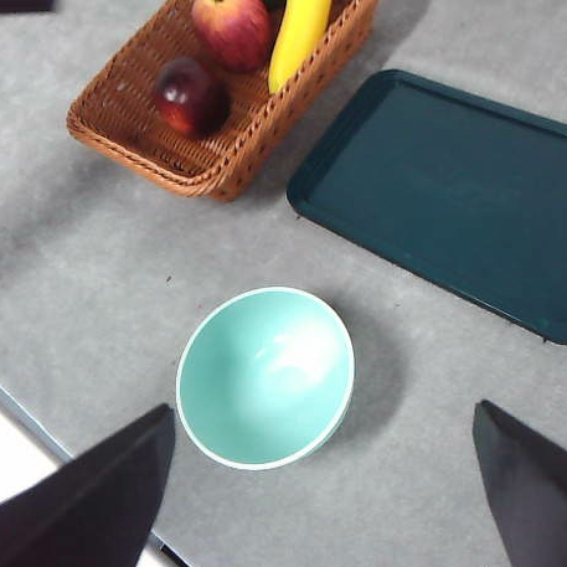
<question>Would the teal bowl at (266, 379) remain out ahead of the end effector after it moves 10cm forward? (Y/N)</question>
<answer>Y</answer>
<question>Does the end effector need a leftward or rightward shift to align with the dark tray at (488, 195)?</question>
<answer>right</answer>
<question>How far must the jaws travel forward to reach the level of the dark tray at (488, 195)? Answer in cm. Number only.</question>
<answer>32</answer>
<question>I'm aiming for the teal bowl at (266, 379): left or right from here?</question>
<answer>left</answer>
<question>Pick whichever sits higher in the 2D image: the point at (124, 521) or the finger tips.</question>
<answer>the finger tips</answer>
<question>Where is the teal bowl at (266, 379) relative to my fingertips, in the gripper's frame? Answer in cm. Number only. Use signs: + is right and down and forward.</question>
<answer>[-4, 14, 25]</answer>
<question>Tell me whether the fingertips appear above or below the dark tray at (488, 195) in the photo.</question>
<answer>below</answer>
